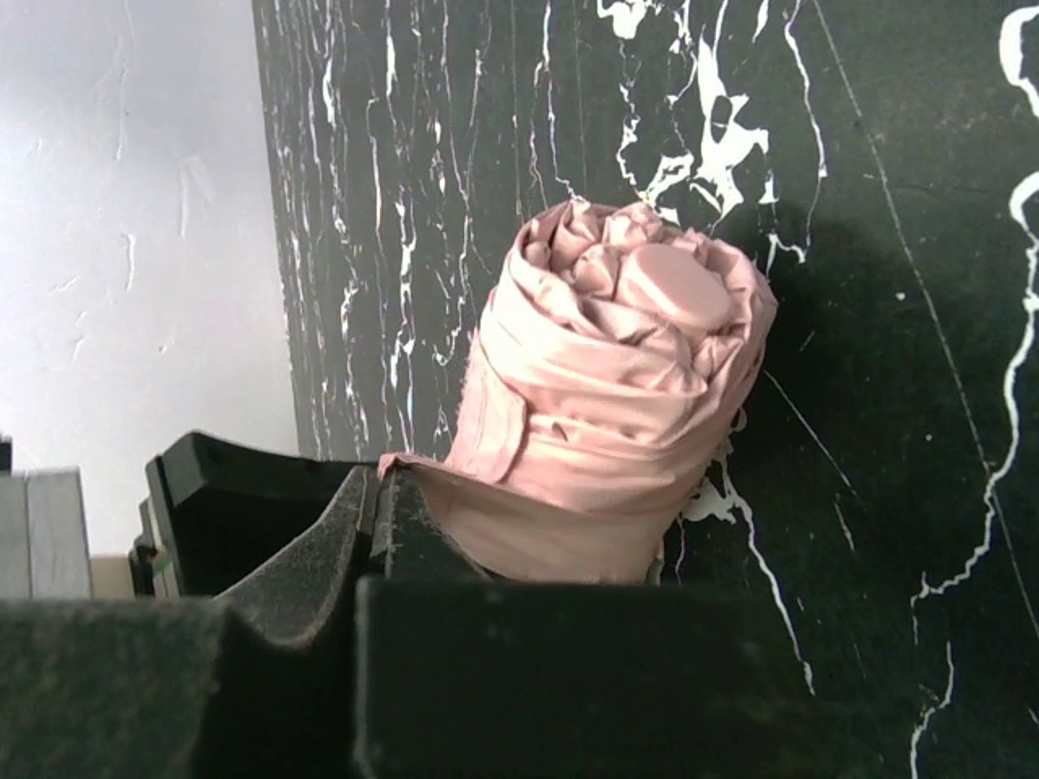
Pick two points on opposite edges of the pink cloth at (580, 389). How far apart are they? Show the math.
Physical span ≈ 5.6 cm
Edge pixels: (477, 329), (707, 464)
Apparent span = √((707 - 477)² + (464 - 329)²) = 267 px
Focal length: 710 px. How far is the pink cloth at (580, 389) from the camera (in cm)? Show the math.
Depth = focal length · physical span / apparent span = 710 · 5.6 / 267 = 14.9 cm
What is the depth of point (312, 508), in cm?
20.6
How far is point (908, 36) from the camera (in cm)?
11.8
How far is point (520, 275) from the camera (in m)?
0.15
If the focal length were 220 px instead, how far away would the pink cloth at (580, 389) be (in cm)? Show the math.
Depth = focal length · physical span / apparent span = 220 · 5.6 / 267 = 4.6 cm
